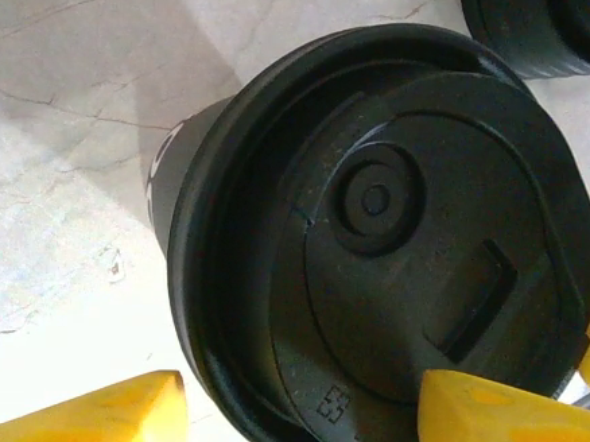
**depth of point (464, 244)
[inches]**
about 3.6 inches

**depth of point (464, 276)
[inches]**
about 3.7 inches

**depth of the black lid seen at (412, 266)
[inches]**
about 3.5 inches

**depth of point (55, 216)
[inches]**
about 6.9 inches

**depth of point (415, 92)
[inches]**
about 3.2 inches

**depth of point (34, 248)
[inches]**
about 6.8 inches

